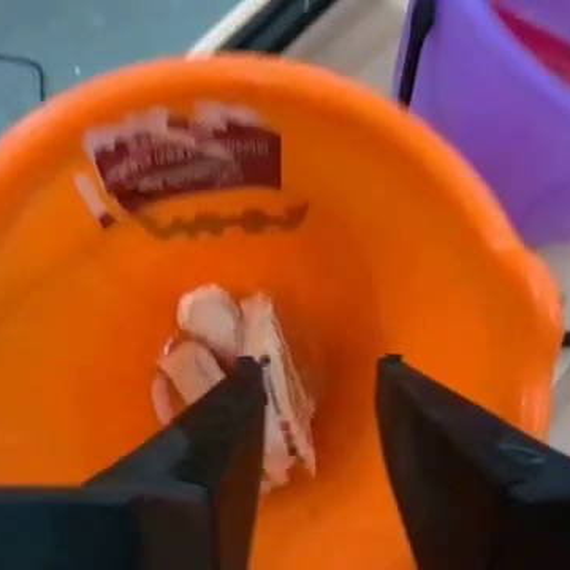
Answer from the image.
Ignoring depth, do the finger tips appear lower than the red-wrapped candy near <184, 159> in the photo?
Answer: yes
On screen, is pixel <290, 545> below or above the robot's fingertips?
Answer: below
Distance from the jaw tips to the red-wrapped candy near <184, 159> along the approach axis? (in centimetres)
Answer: 8.1 cm
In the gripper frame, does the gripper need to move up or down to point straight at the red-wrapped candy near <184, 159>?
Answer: up
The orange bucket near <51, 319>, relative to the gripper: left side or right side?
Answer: left
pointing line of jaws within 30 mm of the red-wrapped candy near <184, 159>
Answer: no
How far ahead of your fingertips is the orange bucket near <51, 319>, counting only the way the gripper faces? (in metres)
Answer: 0.067 m
